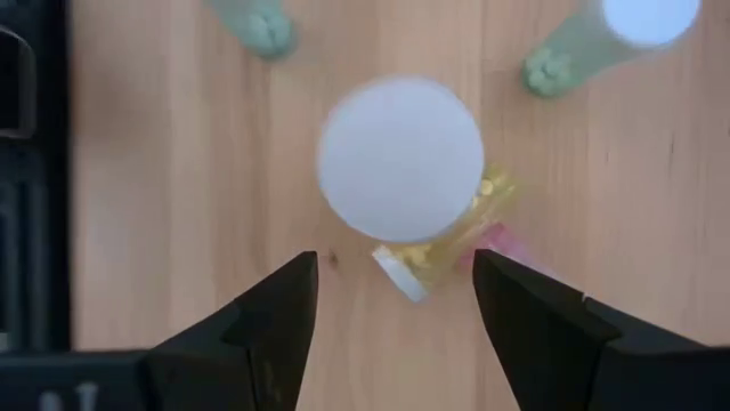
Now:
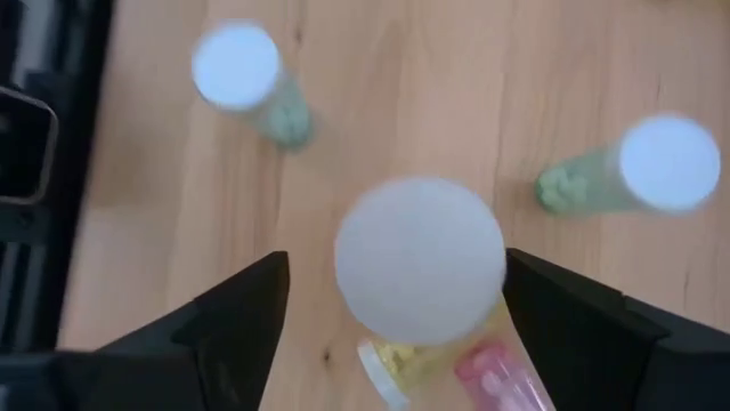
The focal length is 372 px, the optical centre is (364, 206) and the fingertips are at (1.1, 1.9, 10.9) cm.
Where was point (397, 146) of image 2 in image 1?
[380, 48]
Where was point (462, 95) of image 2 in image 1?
out of view
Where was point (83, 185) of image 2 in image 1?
[68, 121]
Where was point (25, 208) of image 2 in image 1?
[17, 145]
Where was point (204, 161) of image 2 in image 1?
[189, 83]
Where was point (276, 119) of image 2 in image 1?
[256, 26]
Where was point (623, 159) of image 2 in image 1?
[605, 2]
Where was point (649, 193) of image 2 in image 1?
[633, 32]
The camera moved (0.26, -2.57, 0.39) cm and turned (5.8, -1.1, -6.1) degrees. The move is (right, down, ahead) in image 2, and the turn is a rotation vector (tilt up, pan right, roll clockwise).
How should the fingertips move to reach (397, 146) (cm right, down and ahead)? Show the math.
In image 1: (380, 48)
Lens distortion: small
Without the rotation = (380, 48) rotated by (-5.8, 1.1, 6.1) degrees = (401, 93)
Disparity in y = 93 - 146 = -53 px
Pixels from centre = 93 - 206 = -113 px
Depth = (focal length * move down - pixels from centre * move ahead) / disparity = (372 * (-2.57) - (-113) * 0.39) / (-53) = (-956.04 - (-44.07)) / (-53) = -911.97 / (-53) = 17.2 cm
Right of the camera = (x - centre x) * depth / focal length = (397 - 364) * 17.2 / 372 = 1.5 cm
Down from the camera = (y - centre y) * depth / focal length = (146 - 206) * 17.2 / 372 = -2.8 cm
Offset = (right, down, depth) - fingertips = (1.5, -2.8, 17.2) - (1.1, 1.9, 10.9) = (0.4, -4.7, 6.3) cm
If I closed now, would that point be between the fingertips? no
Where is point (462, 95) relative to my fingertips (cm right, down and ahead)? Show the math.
In image 1: out of view, so can't triangulate
Depth ≈ 16.6 cm
Right of the camera = (x - centre x) * depth / focal length = (462 - 364) * 16.6 / 372 = 4.4 cm
Down from the camera = (y - centre y) * depth / focal length = (95 - 206) * 16.6 / 372 = -5.0 cm
Offset = (right, down, depth) - fingertips = (4.4, -5.0, 16.6) - (1.1, 1.9, 10.9) = (3.3, -6.9, 5.7) cm
If I closed now, would that point be between the fingertips? no
